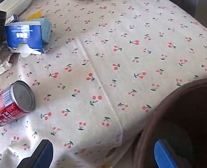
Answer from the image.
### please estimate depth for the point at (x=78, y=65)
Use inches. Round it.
roughly 11 inches

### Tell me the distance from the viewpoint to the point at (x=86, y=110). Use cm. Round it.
roughly 22 centimeters

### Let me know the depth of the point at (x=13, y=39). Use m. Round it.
roughly 0.28 meters

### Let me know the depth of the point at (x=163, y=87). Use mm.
roughly 223 millimeters

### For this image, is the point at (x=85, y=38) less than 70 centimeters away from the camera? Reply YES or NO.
YES

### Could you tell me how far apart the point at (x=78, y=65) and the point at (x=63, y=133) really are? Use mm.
roughly 118 millimeters

